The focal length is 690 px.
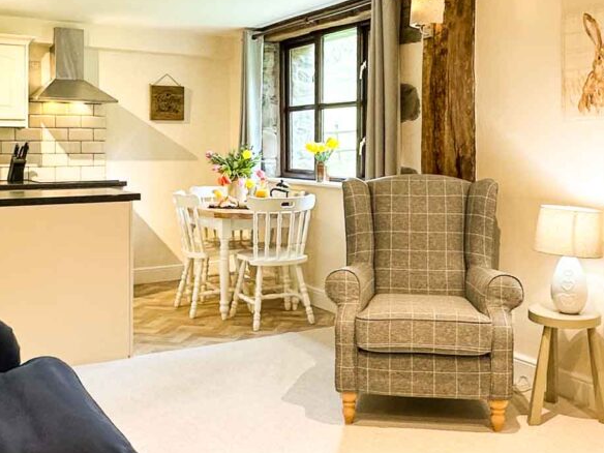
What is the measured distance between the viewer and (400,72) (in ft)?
14.6

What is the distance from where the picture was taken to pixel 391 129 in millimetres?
4358

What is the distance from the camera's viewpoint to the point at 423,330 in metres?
3.11

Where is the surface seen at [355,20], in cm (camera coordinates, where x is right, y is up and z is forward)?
(39, 154, 501)

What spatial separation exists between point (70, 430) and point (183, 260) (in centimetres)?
495

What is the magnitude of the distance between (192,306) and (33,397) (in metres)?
3.30

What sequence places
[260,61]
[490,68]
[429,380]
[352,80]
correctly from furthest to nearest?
[260,61] → [352,80] → [490,68] → [429,380]

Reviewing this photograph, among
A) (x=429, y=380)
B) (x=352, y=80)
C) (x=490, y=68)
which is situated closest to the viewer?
(x=429, y=380)

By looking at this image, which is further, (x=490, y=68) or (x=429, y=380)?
(x=490, y=68)

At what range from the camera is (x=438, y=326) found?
311 centimetres

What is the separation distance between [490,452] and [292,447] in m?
0.83

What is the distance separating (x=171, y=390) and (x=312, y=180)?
2.64 meters

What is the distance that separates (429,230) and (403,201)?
0.68ft

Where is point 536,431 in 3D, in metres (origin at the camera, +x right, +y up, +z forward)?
(1.05, -0.91, 3.18)

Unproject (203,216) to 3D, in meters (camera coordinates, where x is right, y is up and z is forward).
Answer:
(-0.74, 0.09, 5.14)

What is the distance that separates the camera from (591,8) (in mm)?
3328

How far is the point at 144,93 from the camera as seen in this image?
643cm

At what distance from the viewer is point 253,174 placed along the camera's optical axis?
5.46 metres

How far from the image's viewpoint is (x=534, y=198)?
372cm

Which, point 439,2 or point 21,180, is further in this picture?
point 21,180

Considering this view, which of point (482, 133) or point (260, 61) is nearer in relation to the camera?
point (482, 133)

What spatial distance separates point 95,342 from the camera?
400 cm

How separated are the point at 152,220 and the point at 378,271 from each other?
3.36m
